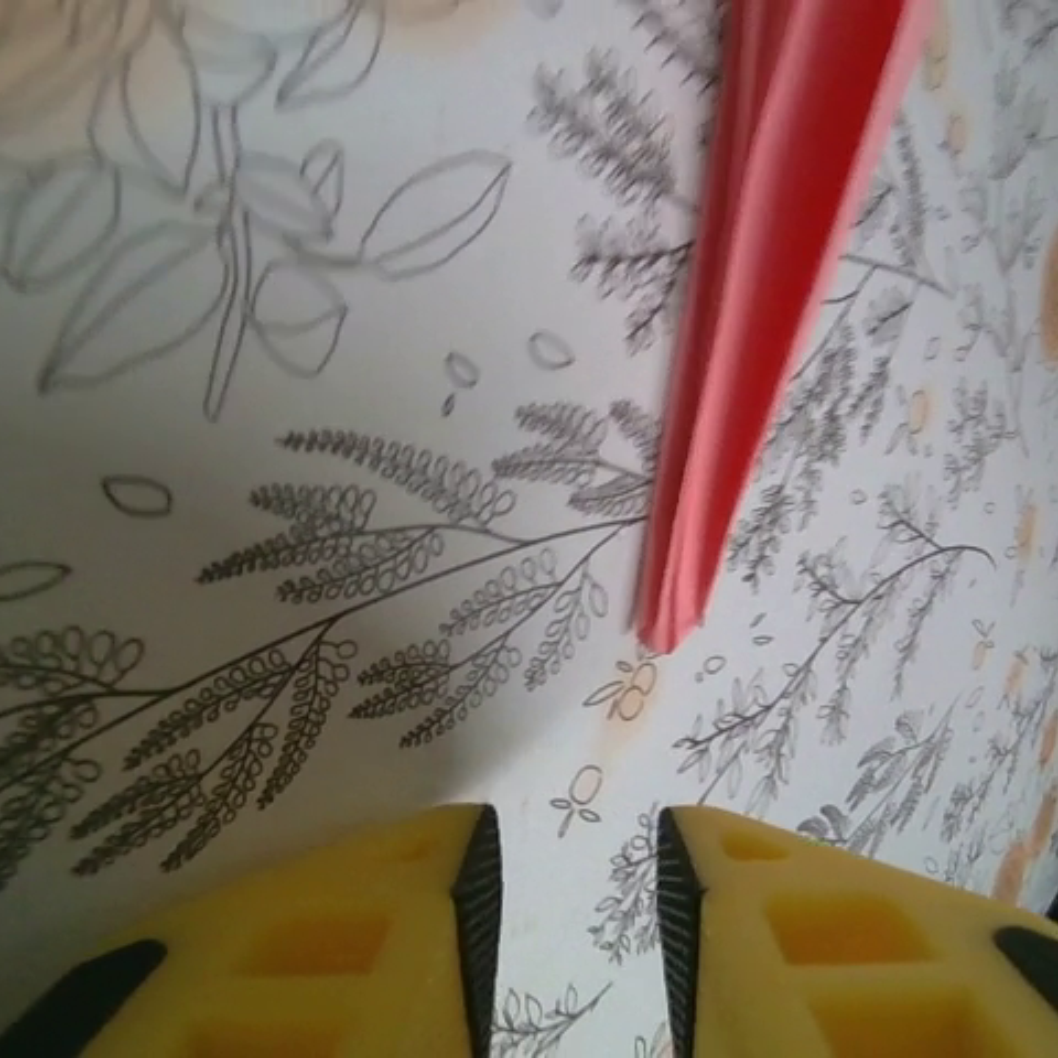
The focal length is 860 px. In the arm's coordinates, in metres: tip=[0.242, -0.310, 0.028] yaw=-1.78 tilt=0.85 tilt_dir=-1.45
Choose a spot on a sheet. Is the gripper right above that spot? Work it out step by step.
Sheet: pixel (263, 314)
Spot straight below the gripper: (490, 800)
Offset right in the image ≈ -0.024 m
Offset up in the image ≈ 0.056 m
Image right, in the arm's axes = (cos(yaw), sin(yaw)) = (cos(-1.78), sin(-1.78)) = (-0.208, -0.978)
Image up, in the arm's axes = (-sin(yaw), cos(yaw)) = (0.978, -0.208)
Move = offset right × image right + offset up × image up = -0.024 × (-0.208, -0.978) + 0.056 × (0.978, -0.208) = (0.060, 0.012) m
Goal = tip + move = (0.242, -0.310) + (0.060, 0.012) = (0.302, -0.298) m
Length of the move = √(0.060² + 0.012²) = 0.061 m
Lined up (within 0.02 m)? 0.061 ≥ 0.02, so no
